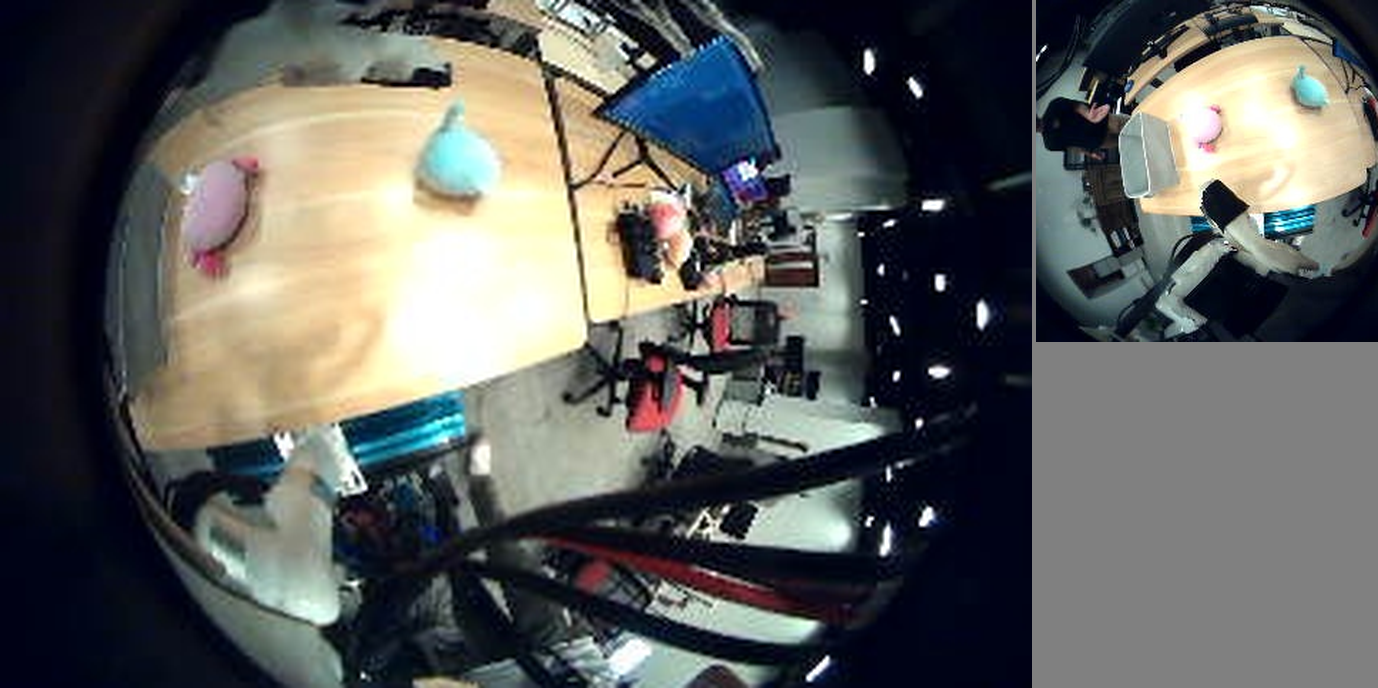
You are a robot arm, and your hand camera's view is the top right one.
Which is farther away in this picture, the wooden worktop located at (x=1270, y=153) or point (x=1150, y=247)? point (x=1150, y=247)
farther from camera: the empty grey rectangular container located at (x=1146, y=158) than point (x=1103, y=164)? no
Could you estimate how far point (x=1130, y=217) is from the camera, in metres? approx. 1.921 metres
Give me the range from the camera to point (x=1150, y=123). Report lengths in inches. approx. 15.0 inches
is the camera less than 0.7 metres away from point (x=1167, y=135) yes
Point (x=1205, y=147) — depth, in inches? approx. 14.3 inches
